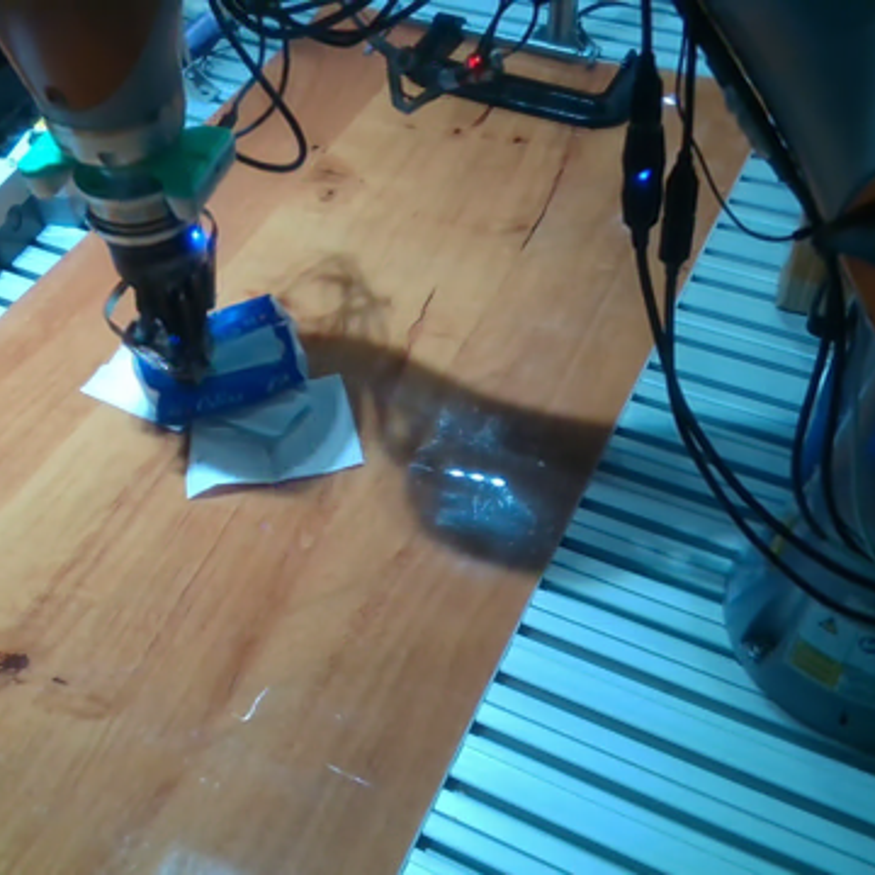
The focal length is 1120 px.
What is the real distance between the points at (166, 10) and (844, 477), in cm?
52.3
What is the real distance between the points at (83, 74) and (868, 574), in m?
0.584
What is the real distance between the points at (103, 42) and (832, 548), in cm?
55.6
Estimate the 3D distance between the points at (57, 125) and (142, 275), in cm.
14.5
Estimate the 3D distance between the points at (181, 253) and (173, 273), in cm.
1.7
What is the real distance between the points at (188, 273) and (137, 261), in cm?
4.2
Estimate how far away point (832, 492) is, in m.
0.692
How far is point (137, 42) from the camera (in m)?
0.721
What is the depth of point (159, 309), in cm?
90.1
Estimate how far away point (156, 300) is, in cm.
89.6
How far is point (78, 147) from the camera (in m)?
0.778
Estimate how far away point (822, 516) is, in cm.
69.8
